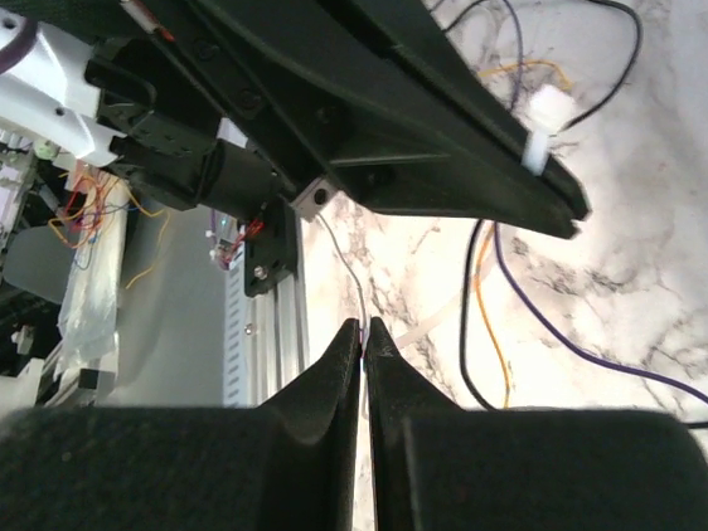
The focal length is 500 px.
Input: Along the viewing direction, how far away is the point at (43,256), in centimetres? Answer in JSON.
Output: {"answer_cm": 111.5}
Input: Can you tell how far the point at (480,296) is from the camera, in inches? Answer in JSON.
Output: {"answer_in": 10.3}
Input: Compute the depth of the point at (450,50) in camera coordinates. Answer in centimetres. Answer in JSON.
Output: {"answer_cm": 12.5}
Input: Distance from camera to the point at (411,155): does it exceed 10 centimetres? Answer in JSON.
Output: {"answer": true}
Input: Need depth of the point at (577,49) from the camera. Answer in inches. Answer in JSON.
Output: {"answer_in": 10.2}
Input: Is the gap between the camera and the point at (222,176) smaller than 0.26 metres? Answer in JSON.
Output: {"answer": false}
